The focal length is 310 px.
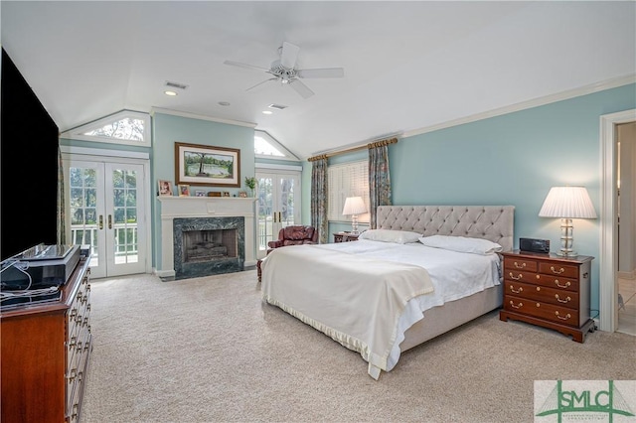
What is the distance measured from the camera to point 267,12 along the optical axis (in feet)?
9.05

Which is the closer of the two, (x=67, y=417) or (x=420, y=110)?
(x=67, y=417)

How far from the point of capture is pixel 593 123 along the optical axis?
3.25 m

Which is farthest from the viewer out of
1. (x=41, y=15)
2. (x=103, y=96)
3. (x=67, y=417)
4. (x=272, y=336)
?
(x=103, y=96)

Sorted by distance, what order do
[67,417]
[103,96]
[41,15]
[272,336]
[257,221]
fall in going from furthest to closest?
1. [257,221]
2. [103,96]
3. [272,336]
4. [41,15]
5. [67,417]

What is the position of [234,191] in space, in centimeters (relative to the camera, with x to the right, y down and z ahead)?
(-170, -41, 630)

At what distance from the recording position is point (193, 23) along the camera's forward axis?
114 inches

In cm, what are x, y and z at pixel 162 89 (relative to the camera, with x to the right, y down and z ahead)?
(-229, -179, 458)

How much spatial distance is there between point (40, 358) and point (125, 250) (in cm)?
478

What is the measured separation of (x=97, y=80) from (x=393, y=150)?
4372 millimetres

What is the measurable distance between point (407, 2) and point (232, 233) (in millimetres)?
5001

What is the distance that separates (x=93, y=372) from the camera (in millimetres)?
2387

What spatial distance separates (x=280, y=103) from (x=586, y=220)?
4.48 meters

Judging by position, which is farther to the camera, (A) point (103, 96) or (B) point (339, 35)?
(A) point (103, 96)

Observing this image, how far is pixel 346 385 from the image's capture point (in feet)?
7.24

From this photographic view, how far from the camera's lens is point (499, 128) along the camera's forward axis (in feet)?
13.3

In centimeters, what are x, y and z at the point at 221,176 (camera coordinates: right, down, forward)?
(-190, -69, 610)

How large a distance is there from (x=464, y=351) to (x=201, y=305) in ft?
10.0

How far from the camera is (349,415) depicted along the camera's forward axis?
1.89 m

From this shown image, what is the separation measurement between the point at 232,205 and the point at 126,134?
2221 mm

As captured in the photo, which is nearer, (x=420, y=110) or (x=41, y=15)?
(x=41, y=15)

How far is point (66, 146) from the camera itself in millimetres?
5031

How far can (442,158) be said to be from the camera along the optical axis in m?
4.74
